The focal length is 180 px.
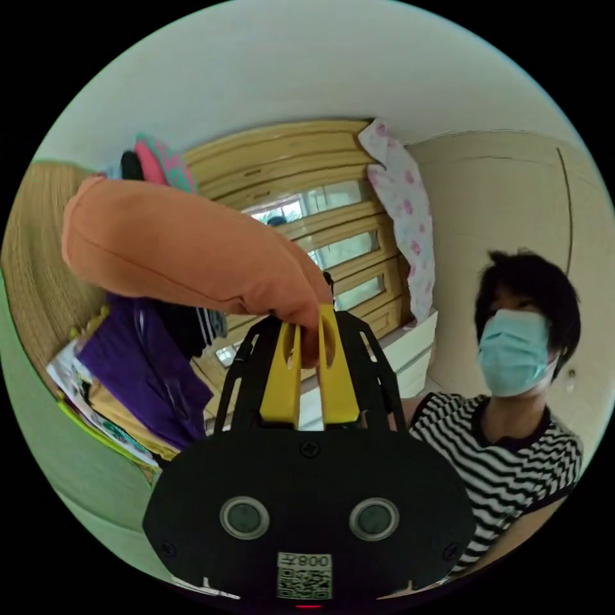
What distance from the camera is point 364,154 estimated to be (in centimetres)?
81.3
